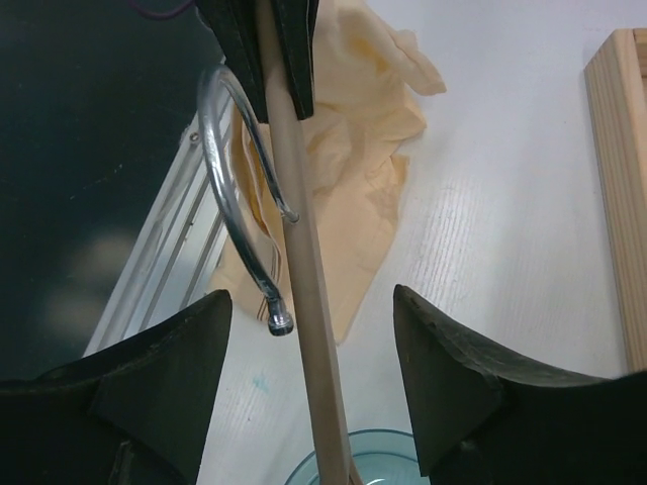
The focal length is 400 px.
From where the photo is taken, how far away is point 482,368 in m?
0.073

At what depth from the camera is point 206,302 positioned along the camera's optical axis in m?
0.126

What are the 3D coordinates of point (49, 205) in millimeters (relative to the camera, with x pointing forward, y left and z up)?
(417, 291, 42)

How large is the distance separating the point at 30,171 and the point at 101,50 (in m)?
0.166

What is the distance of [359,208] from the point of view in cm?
38.5

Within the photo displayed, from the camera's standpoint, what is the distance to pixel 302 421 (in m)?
0.338

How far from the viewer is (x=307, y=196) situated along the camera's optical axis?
0.469 ft

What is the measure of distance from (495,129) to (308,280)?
339mm

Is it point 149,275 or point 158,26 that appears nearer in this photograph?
point 149,275

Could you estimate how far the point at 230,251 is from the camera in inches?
15.21

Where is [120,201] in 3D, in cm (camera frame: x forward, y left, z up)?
(41.0, 21.2, 4.5)

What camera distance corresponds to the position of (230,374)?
35.4cm

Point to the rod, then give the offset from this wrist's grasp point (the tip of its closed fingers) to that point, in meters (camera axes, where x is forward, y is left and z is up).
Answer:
(315, 354), offset (-0.012, -0.002, -0.018)

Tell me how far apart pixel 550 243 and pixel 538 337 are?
0.087 meters

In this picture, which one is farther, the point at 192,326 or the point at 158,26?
the point at 158,26

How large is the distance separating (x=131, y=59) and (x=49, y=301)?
28.7 cm

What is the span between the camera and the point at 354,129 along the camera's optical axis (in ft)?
1.299

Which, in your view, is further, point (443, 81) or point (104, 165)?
point (104, 165)
